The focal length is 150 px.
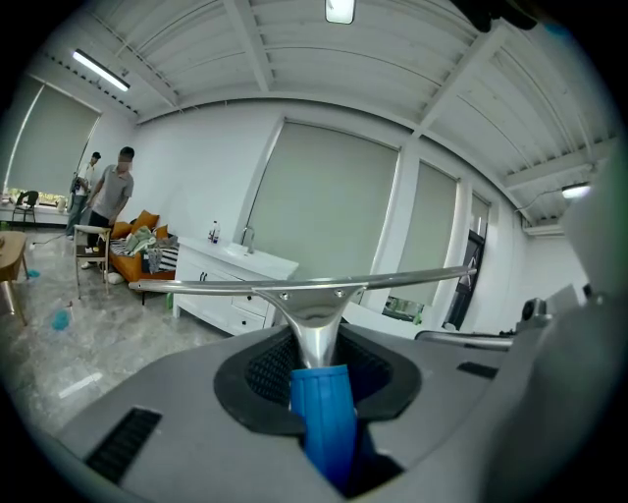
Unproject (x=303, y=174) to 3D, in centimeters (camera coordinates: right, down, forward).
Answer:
(-12.3, -92.8, 167.0)

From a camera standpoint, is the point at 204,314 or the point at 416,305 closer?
the point at 204,314

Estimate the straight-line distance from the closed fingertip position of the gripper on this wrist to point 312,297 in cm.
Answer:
2.0

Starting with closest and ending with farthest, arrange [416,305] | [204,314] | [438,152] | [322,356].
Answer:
[322,356] → [204,314] → [438,152] → [416,305]

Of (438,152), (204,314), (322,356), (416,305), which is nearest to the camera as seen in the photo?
(322,356)

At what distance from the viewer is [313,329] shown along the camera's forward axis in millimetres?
90

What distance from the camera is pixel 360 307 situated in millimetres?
1526

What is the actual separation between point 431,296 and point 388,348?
90.79 inches

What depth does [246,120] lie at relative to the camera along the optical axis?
147.9cm

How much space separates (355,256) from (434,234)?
1.122m

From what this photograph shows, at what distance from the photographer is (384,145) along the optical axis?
1621 millimetres

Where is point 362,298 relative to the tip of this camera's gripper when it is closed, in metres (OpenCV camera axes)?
(0.575, 0.510, 1.579)

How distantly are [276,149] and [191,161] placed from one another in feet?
3.955

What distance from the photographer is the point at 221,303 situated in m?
1.068

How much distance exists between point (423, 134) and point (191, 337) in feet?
11.039

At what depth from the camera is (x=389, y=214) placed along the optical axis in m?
1.616

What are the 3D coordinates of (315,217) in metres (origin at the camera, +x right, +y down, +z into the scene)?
(0.018, -0.389, 1.684)

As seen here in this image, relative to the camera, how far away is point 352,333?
0.287 ft

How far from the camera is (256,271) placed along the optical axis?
3.347 ft

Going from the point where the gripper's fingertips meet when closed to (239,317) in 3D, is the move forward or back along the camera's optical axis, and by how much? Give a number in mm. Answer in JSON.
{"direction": "forward", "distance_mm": 959}

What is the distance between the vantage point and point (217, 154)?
150.1 cm

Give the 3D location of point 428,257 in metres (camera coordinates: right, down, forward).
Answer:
(1.471, 0.085, 1.635)

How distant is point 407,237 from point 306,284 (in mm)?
1905

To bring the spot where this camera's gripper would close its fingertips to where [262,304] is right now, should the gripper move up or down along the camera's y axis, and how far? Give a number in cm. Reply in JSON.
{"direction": "down", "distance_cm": 34.7}

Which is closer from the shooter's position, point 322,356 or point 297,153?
point 322,356

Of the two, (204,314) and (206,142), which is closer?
(204,314)

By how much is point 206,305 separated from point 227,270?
0.402m
